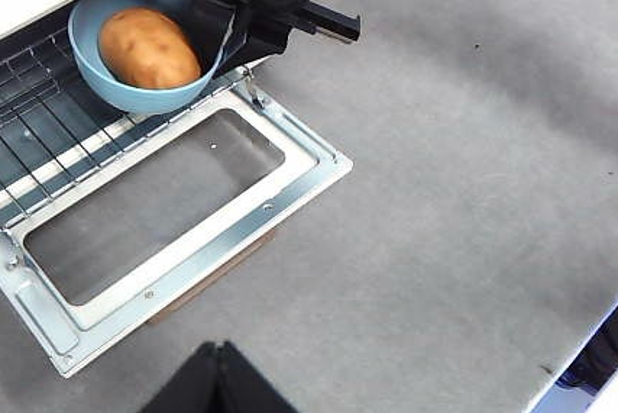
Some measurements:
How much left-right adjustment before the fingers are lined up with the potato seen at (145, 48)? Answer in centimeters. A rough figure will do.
6 cm left.

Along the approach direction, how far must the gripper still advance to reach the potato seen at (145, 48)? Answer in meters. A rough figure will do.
About 0.43 m.

